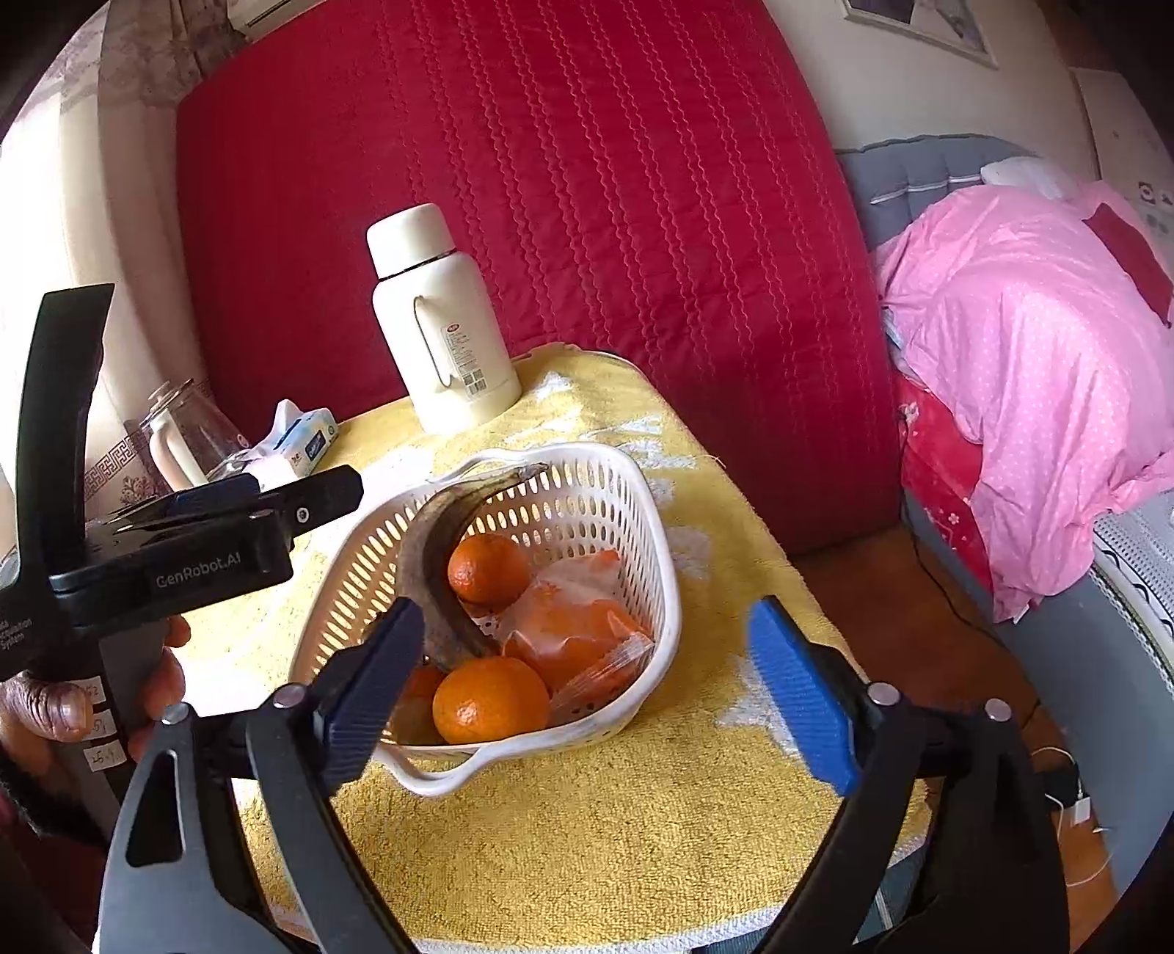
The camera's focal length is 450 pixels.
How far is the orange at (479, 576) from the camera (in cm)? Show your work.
True size ≈ 3.8 cm
Edges: (455, 595), (520, 548)
Size in pixels = sqrt((520 - 455)^2 + (595 - 548)^2) = 80 px
Distance from the camera = focal length * true size / size in pixels = 450 * 3.8 / 80 = 21.4 cm
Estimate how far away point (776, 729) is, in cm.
15.6
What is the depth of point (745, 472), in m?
1.007
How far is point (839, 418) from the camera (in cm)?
95.3
